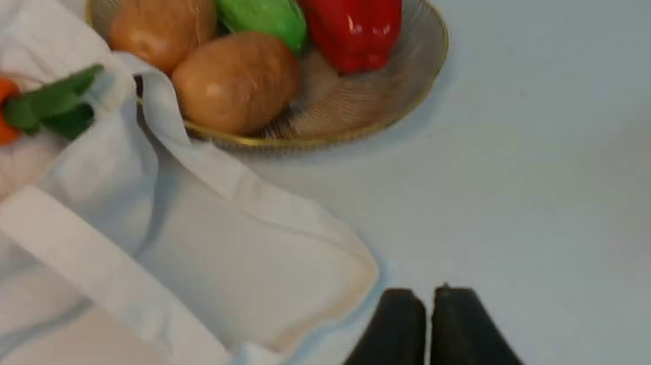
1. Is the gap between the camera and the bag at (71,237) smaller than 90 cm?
yes
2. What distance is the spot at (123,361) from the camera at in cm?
about 42.0 cm
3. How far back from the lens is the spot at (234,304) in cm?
about 44.6 cm
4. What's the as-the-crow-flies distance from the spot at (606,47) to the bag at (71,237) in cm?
about 48.8 cm
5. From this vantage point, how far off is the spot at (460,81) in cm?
about 60.6 cm
